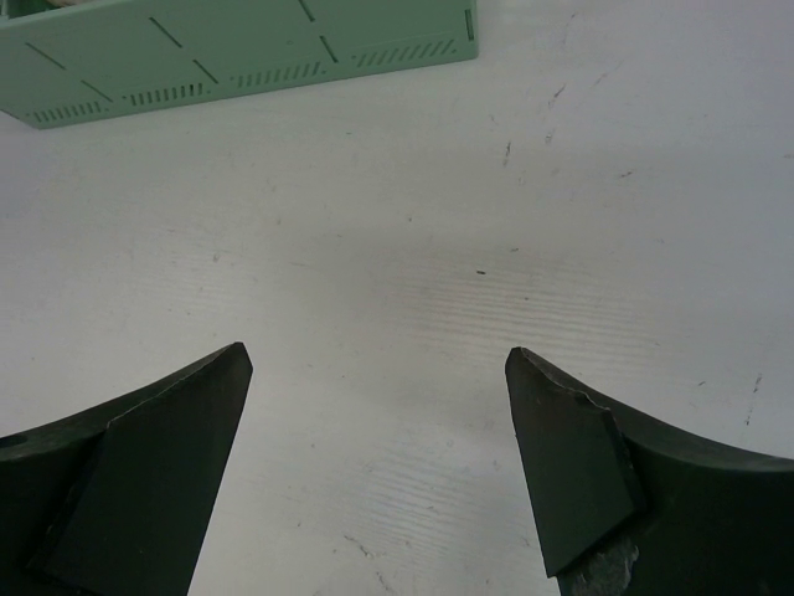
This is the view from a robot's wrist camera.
The gripper needs to line up with the green rack seen at column 101, row 58; what side-to-side move does that take? (Unit: cm)
Answer: left 16.7 cm
How far does the arm still need to advance before the fingertips are even with the green rack seen at column 101, row 58? (Unit: cm)
Answer: 20.4 cm
